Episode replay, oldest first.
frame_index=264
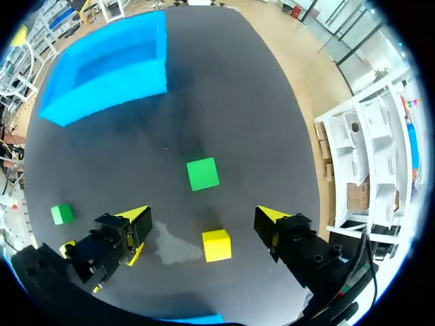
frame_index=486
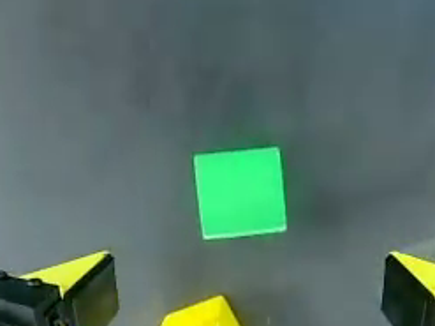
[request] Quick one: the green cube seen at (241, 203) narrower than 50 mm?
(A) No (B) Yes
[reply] (B)
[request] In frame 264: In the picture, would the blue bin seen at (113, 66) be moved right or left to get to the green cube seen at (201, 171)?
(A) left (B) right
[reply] (B)
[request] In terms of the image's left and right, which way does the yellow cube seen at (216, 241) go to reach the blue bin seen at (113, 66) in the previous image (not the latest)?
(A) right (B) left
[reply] (B)
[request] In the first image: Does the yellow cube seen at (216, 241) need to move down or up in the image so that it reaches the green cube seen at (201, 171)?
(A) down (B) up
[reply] (B)
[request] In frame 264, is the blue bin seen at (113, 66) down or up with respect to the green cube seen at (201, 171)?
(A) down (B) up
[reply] (B)
